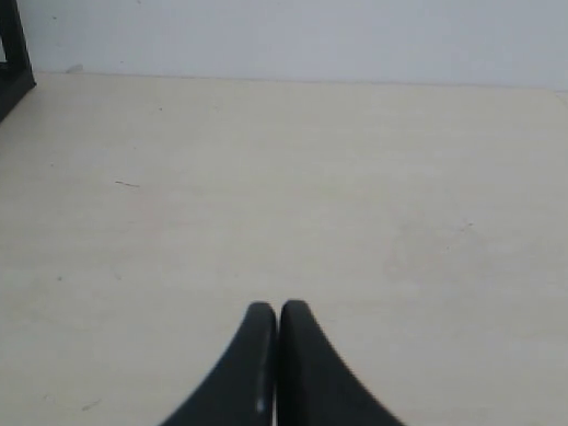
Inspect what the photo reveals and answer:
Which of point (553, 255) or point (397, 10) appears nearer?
point (553, 255)

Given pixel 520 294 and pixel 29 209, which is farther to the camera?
pixel 29 209

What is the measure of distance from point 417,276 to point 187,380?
0.178 metres

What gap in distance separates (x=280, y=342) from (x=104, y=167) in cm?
42.9

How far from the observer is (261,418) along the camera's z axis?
7.4 centimetres

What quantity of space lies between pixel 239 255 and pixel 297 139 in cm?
18.6

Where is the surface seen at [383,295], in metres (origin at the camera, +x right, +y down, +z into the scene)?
(0.069, 0.057, 0.376)

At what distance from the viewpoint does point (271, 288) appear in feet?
1.239

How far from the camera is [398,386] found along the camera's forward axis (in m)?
0.318

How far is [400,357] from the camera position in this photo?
1.098 feet

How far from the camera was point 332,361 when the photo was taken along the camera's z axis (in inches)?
3.57

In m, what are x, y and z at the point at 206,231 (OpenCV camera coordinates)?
(-0.061, 0.015, 0.424)

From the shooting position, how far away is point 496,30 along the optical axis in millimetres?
625

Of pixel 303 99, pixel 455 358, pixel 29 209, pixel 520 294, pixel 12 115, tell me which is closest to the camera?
pixel 455 358

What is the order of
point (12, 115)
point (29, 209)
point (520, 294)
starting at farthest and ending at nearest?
point (12, 115), point (29, 209), point (520, 294)

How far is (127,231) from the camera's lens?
1.377ft

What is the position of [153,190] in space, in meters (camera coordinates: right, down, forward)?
(-0.112, -0.020, 0.465)

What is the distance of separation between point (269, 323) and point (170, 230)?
0.330 m

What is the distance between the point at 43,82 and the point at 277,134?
29.3cm

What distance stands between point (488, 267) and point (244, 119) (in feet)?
0.972

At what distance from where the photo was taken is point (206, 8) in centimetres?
60.9

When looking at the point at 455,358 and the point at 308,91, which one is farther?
the point at 308,91

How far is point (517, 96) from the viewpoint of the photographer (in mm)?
652
